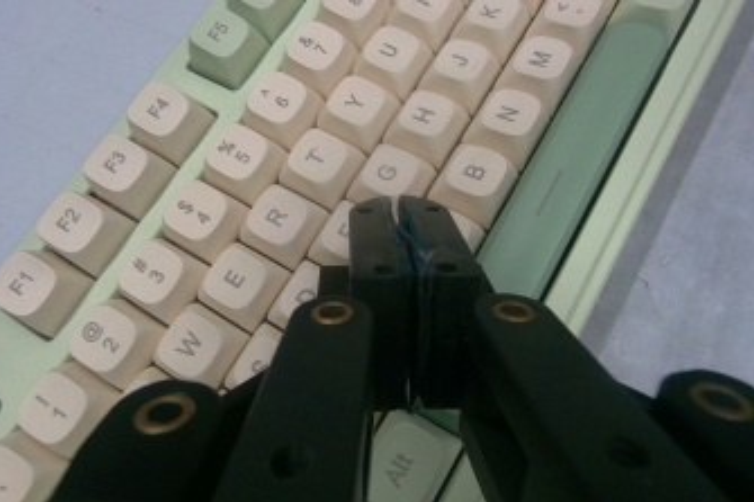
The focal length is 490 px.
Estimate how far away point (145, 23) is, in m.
0.202
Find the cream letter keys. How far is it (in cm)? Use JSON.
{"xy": [320, 169], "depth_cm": 12.6}
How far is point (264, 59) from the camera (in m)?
0.144
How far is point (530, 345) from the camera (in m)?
0.069
